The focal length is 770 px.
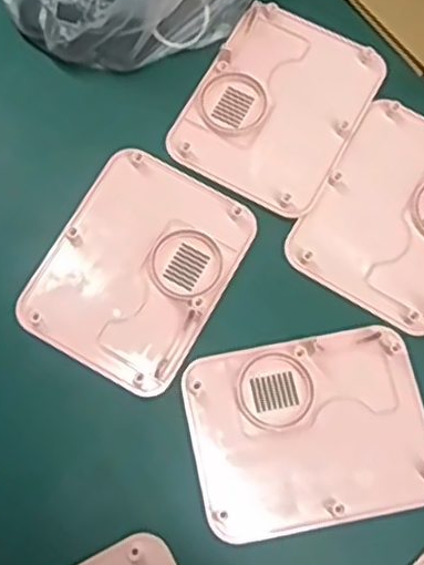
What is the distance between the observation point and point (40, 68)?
469mm

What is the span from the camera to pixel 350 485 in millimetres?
414

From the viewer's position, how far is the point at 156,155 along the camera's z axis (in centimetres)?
45.7

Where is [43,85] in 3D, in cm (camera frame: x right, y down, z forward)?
(-10.5, -12.3, 46.8)

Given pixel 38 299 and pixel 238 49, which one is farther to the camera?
pixel 238 49

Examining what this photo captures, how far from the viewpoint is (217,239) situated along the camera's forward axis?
1.459 feet

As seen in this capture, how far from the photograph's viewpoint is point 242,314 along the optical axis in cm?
43.6

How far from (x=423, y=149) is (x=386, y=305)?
0.332ft

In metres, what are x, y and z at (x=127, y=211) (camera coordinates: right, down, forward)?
(-0.050, -0.042, 0.446)

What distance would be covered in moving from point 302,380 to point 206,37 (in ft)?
0.727

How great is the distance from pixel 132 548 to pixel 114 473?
0.039m

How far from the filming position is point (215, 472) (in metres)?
0.409

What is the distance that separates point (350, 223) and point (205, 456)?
0.158 metres

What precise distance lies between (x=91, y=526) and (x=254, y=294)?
0.153 meters

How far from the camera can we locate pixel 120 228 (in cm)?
44.3

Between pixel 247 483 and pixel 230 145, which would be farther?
pixel 230 145

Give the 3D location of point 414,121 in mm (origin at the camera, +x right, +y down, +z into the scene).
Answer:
(122, -98, 473)

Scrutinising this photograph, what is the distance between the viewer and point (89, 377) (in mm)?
422

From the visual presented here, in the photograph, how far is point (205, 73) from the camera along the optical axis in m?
0.475

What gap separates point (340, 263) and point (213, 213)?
3.09 inches

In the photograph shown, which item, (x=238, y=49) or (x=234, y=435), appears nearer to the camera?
(x=234, y=435)
